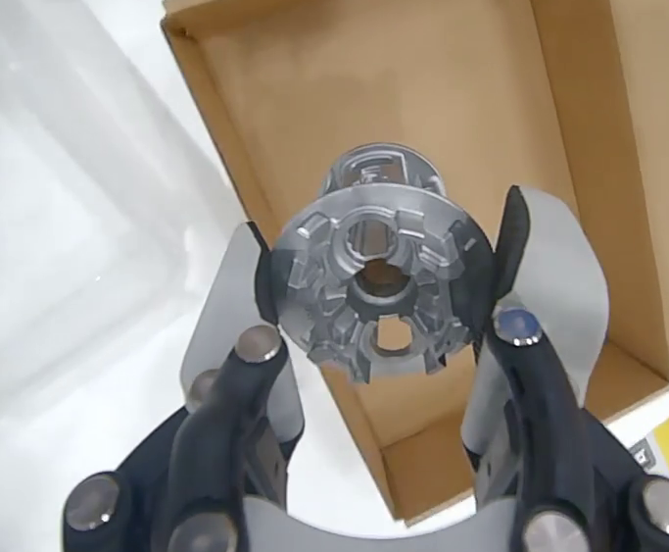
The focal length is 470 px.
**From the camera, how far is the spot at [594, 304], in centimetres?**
8.9

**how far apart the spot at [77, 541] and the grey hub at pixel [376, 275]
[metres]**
0.072

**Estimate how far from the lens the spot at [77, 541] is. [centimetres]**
8.0

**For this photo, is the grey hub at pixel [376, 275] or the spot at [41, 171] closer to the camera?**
grey hub at pixel [376, 275]

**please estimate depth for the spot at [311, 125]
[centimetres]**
27.6

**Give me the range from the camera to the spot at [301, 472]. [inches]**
14.5

